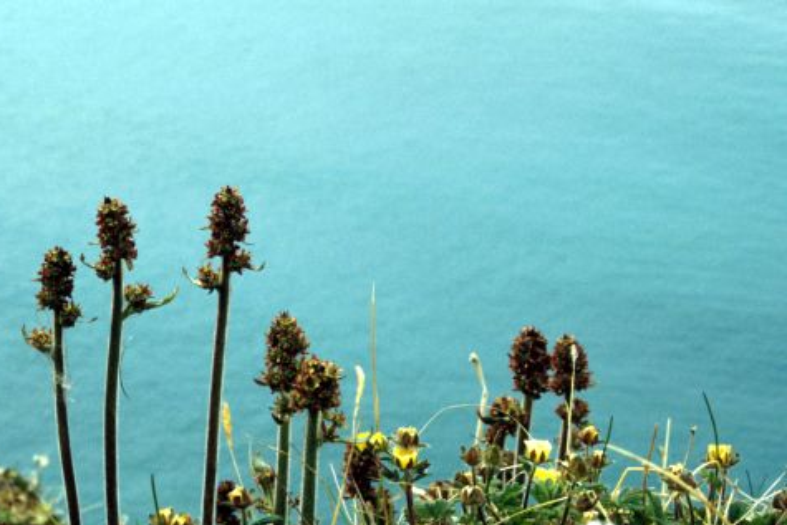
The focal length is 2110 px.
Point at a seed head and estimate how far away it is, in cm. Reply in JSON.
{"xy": [284, 353], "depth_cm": 109.0}
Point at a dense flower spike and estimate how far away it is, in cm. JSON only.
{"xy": [229, 229], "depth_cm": 111.5}
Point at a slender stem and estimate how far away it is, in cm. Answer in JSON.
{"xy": [214, 408], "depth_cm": 112.5}
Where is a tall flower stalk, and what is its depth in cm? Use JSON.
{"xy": [221, 282], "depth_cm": 113.5}
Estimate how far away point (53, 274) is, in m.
1.090
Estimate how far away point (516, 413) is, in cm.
122.5
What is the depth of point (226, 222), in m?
1.113
